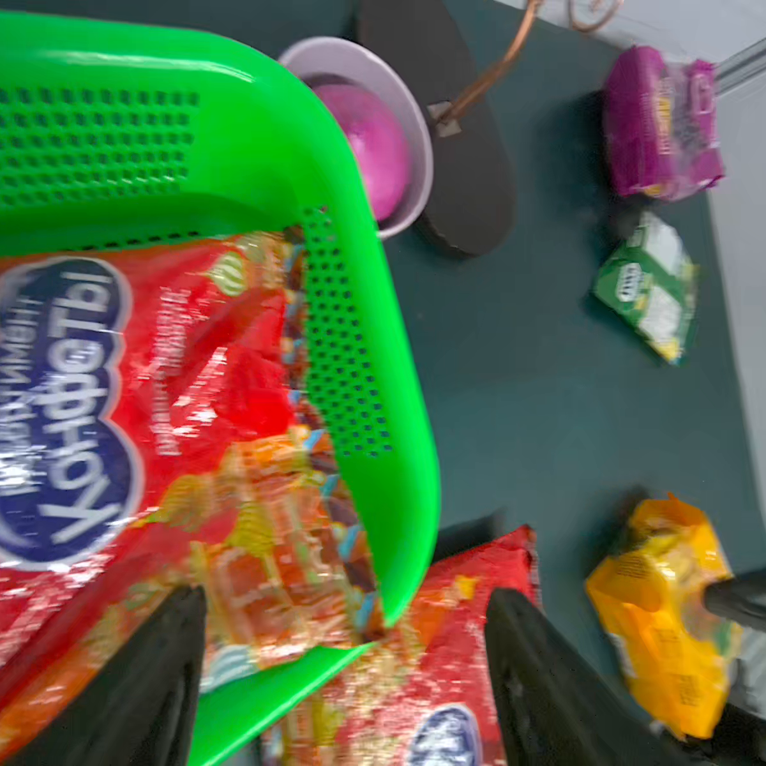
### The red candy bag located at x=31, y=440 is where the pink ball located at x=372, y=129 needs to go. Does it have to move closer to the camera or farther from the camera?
Closer

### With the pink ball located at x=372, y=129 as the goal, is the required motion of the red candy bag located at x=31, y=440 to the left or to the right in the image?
Right

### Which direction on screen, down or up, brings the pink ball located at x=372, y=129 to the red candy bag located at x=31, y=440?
Down

